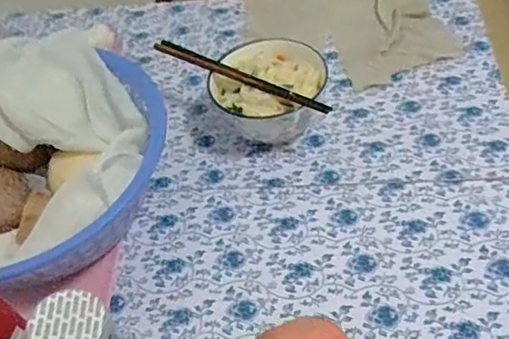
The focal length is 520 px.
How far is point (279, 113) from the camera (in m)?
0.586
